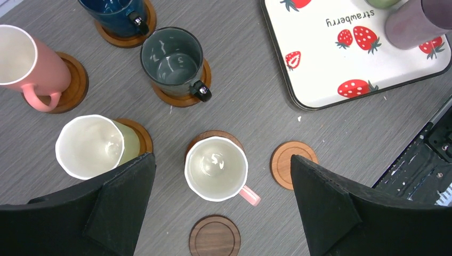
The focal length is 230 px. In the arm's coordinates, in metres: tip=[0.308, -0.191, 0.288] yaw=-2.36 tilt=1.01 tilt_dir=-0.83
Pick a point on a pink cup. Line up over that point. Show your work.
Pink cup: at (35, 74)
Spot straight below the gripper: (213, 160)
Error right in the picture ≈ -0.243 m
Error up in the picture ≈ 0.113 m
Picture right, in the arm's axes = (cos(yaw), sin(yaw)) = (cos(-2.36), sin(-2.36)) = (-0.710, -0.704)
Picture up, in the arm's axes = (-sin(yaw), cos(yaw)) = (0.704, -0.710)
Move = error right × picture right + error up × picture up = -0.243 × (-0.710, -0.704) + 0.113 × (0.704, -0.710) = (0.252, 0.091) m
Target = tip + move = (0.308, -0.191) + (0.252, 0.091) = (0.560, -0.100) m
Distance to move = √(0.252² + 0.091²) = 0.268 m
Lined up before the move (within 0.02 m)? 0.268 ≥ 0.02, so no
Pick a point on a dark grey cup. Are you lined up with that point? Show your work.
Dark grey cup: at (171, 50)
Spot straight below the gripper: (213, 160)
Error right in the picture ≈ -0.074 m
Error up in the picture ≈ 0.186 m
Picture right, in the arm's axes = (cos(yaw), sin(yaw)) = (cos(-2.36), sin(-2.36)) = (-0.710, -0.704)
Picture up, in the arm's axes = (-sin(yaw), cos(yaw)) = (0.704, -0.710)
Move = error right × picture right + error up × picture up = -0.074 × (-0.710, -0.704) + 0.186 × (0.704, -0.710) = (0.183, -0.080) m
Target = tip + move = (0.308, -0.191) + (0.183, -0.080) = (0.491, -0.271) m
Distance to move = √(0.183² + (-0.080)²) = 0.200 m
Lined up (within 0.02 m)? 0.200 ≥ 0.02, so no
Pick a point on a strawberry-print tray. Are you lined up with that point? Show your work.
Strawberry-print tray: at (342, 64)
Spot straight below the gripper: (213, 160)
Error right in the picture ≈ 0.255 m
Error up in the picture ≈ 0.190 m
Picture right, in the arm's axes = (cos(yaw), sin(yaw)) = (cos(-2.36), sin(-2.36)) = (-0.710, -0.704)
Picture up, in the arm's axes = (-sin(yaw), cos(yaw)) = (0.704, -0.710)
Move = error right × picture right + error up × picture up = 0.255 × (-0.710, -0.704) + 0.190 × (0.704, -0.710) = (-0.047, -0.314) m
Target = tip + move = (0.308, -0.191) + (-0.047, -0.314) = (0.261, -0.505) m
Distance to move = √((-0.047)² + (-0.314)²) = 0.317 m
Lined up (within 0.02 m)? 0.317 ≥ 0.02, so no
